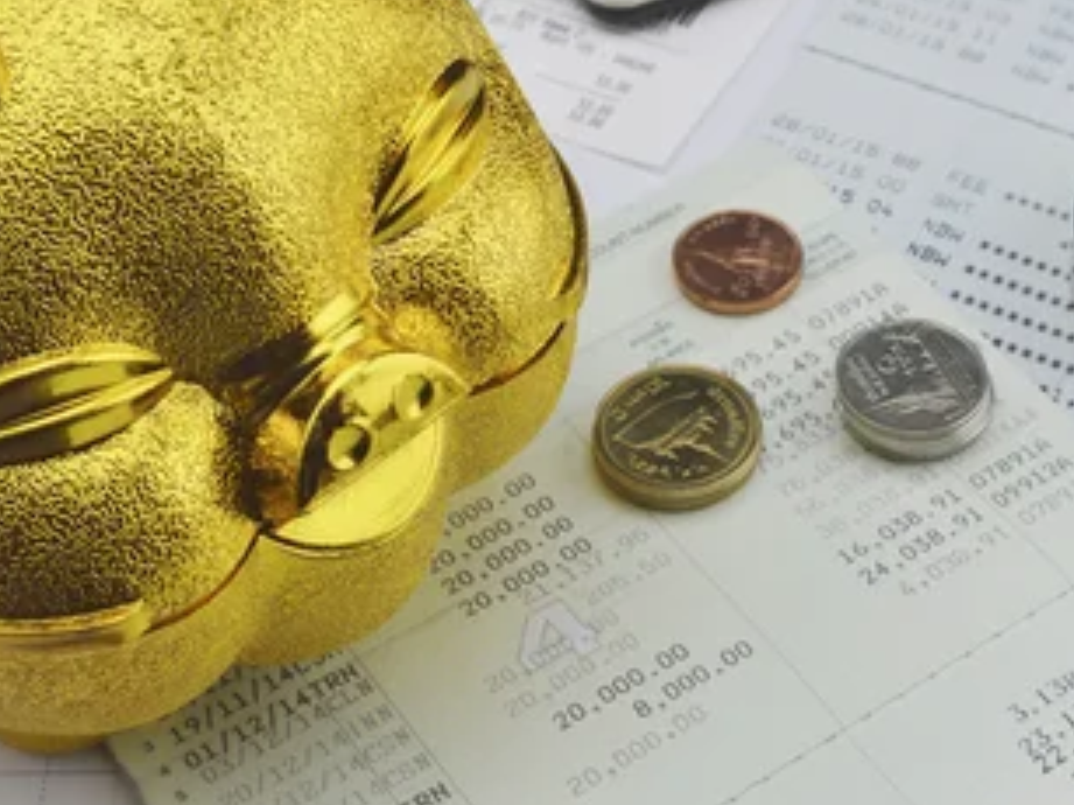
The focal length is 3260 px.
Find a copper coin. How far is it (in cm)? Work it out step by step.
Pixel: (739, 264)
Edge pixels: (676, 264), (802, 260)
Apparent size = √((802 − 676)² + (264 − 260)²) = 126 px
Actual size ≈ 1.7 cm
Distance = focal length × actual size / apparent size = 3260 × 1.7 / 126 = 44.0 cm
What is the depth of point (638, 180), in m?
0.452
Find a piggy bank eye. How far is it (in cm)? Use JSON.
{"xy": [43, 407], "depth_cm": 33.6}
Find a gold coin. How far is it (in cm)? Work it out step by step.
Pixel: (676, 439)
Edge pixels: (596, 442), (760, 432)
Apparent size = √((760 − 596)² + (442 − 432)²) = 164 px
Actual size ≈ 2.1 cm
Distance = focal length × actual size / apparent size = 3260 × 2.1 / 164 = 41.7 cm
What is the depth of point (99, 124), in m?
0.336
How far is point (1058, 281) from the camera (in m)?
0.440
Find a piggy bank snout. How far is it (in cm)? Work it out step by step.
Pixel: (344, 432)
Edge pixels: (302, 547), (383, 323)
Apparent size = √((383 − 302)² + (547 − 323)²) = 238 px
Actual size ≈ 2.5 cm
Distance = focal length × actual size / apparent size = 3260 × 2.5 / 238 = 34.2 cm
